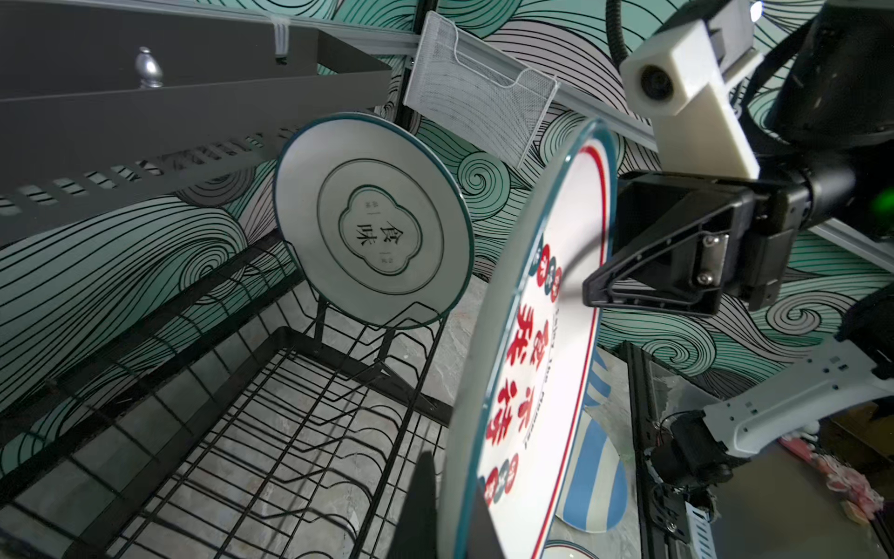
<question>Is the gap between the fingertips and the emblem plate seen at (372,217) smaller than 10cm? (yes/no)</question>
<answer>no</answer>
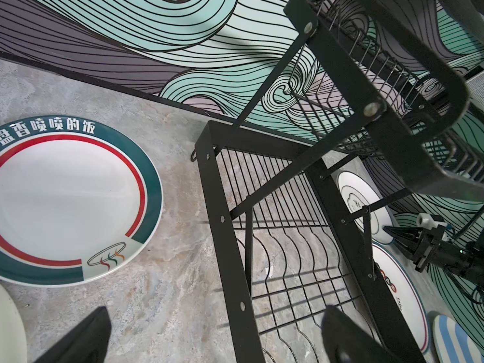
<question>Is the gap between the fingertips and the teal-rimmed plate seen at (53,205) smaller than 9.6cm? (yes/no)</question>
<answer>no</answer>
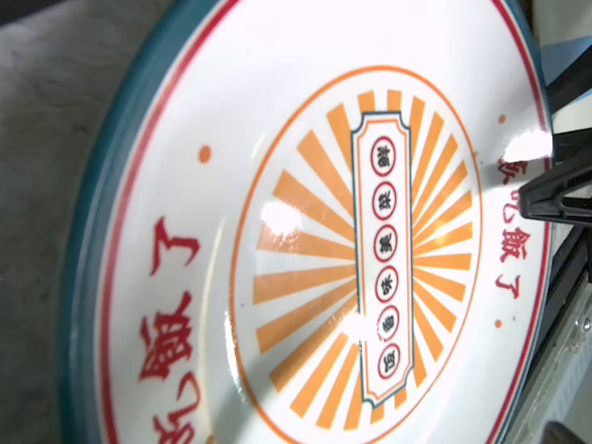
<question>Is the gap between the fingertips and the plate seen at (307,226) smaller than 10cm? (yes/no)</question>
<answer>yes</answer>
